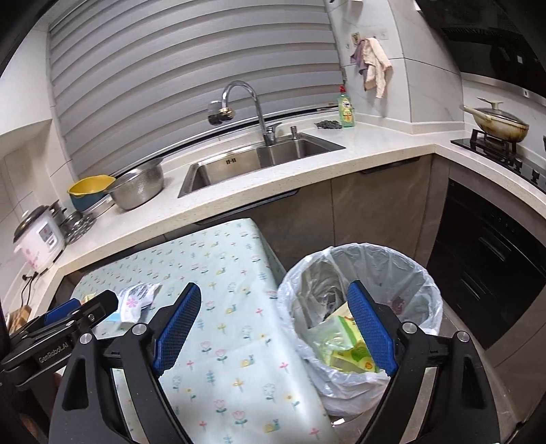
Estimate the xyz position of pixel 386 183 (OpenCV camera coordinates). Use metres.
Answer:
(0.398, -0.162, 0.663)

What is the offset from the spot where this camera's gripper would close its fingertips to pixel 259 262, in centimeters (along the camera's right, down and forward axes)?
(-2.8, 2.6, 26.8)

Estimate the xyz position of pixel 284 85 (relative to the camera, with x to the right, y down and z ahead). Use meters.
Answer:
(0.052, -0.767, 0.936)

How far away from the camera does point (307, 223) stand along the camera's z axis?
0.658 metres

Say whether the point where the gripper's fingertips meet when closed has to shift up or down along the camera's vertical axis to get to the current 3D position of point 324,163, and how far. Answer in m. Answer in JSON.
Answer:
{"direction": "up", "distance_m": 0.224}

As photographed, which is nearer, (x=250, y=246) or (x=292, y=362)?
(x=292, y=362)

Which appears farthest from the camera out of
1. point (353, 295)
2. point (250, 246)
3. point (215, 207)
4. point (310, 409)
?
point (215, 207)

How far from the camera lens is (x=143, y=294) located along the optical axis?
354 millimetres

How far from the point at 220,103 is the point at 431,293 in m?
0.830

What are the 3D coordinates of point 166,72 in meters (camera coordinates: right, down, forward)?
(-0.535, -0.778, 0.729)

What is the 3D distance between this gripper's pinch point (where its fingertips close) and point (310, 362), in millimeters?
166

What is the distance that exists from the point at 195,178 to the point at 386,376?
852mm

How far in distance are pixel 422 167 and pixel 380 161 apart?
273 millimetres

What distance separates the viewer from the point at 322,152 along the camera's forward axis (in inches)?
27.55

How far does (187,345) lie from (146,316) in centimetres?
12.9

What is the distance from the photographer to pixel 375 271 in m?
0.383

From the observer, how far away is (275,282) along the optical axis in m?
0.363

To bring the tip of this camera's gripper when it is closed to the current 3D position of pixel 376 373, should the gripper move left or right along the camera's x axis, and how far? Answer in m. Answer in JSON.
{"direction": "right", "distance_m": 0.118}

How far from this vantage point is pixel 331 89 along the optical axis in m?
1.001

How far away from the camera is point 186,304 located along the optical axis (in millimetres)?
92

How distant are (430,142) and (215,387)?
0.968m

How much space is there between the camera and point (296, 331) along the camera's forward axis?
10.45 inches

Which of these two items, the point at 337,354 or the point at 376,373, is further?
the point at 337,354

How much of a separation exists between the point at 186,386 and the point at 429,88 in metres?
1.279

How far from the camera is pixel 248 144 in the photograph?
100.7 cm

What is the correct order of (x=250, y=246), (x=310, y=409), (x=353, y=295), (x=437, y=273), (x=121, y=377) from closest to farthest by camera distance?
(x=353, y=295) → (x=310, y=409) → (x=121, y=377) → (x=250, y=246) → (x=437, y=273)

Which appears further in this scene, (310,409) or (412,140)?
(412,140)
